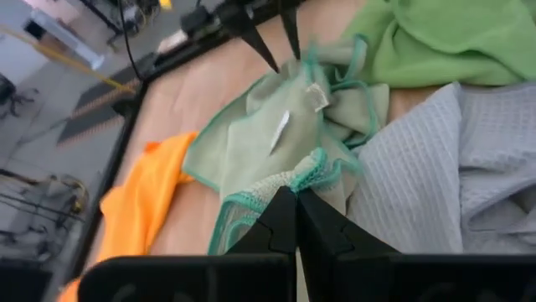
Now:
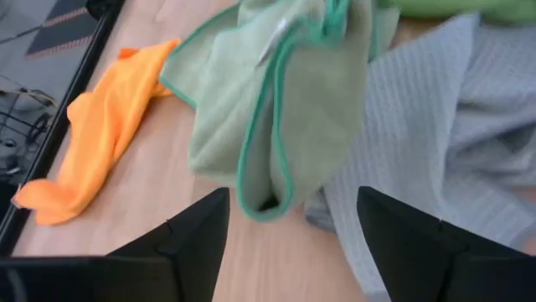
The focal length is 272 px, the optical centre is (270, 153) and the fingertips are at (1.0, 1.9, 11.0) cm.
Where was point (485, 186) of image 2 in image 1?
[509, 246]
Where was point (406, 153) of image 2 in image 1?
[422, 222]
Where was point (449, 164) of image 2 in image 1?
[465, 229]
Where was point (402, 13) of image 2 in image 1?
[390, 87]
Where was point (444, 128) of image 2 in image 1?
[451, 196]
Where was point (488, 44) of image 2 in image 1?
[475, 106]
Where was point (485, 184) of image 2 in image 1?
[508, 244]
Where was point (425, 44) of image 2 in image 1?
[417, 116]
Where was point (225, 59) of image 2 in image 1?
[241, 145]
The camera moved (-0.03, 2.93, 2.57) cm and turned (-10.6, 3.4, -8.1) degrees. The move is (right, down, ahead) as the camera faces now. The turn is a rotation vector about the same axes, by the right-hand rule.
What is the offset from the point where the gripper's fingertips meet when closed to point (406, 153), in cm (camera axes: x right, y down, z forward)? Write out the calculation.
In image 1: (422, 222)
Lens distortion: small
Without the rotation = (422, 222) rotated by (10.6, -3.4, 8.1) degrees = (390, 187)
Parallax in y = 187 - 153 = 34 px
Pixels from centre = 187 - 153 = 34 px
Depth = (focal length * move down - pixels from centre * move ahead) / parallax = (272 * 2.93 - 34 * 2.57) / 34 = (796.96 - 87.38) / 34 = 709.58 / 34 = 20.9 cm
Right of the camera ~ 10.6 cm
Down from the camera ~ 0.0 cm
Offset = (right, down, depth) - fingertips = (10.6, 0.0, 20.9) - (1.0, 1.9, 11.0) = (9.6, -1.9, 9.9) cm
Between the fingers? no
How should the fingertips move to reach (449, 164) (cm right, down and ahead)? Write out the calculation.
In image 1: (465, 229)
Lens distortion: small, but the parallax is too slight for a reliable depth
Estimated depth ~ 18.5 cm
Right of the camera = (x - centre x) * depth / focal length = (449 - 270) * 18.5 / 272 = 12.2 cm
Down from the camera = (y - centre y) * depth / focal length = (164 - 153) * 18.5 / 272 = 0.7 cm
Offset = (right, down, depth) - fingertips = (12.2, 0.7, 18.5) - (1.0, 1.9, 11.0) = (11.2, -1.2, 7.5) cm
Between the fingers? no
